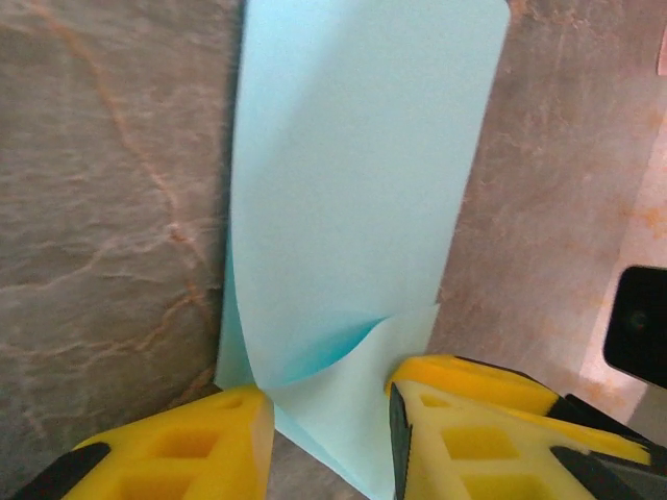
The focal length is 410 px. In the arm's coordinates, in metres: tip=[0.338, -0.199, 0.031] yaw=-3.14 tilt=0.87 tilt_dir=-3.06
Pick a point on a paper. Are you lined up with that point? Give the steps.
Paper: pixel (365, 93)
Going straight down, the gripper lands at: (283, 372)
Error right in the image: about 0.032 m
Error up in the image: about 0.065 m
Image right, in the arm's axes = (cos(yaw), sin(yaw)) = (cos(-3.14), sin(-3.14)) = (-1.000, -0.002)
Image up, in the arm's axes = (-sin(yaw), cos(yaw)) = (0.002, -1.000)
Move = error right * image right + error up * image up = 0.032 * (-1.000, -0.002) + 0.065 * (0.002, -1.000) = (-0.032, -0.065) m
Goal = tip + move = (0.338, -0.199) + (-0.032, -0.065) = (0.306, -0.264) m
Distance to move = sqrt((-0.032)^2 + (-0.065)^2) = 0.072 m
Lined up (within 0.02 m)? 0.072 >= 0.02, so no
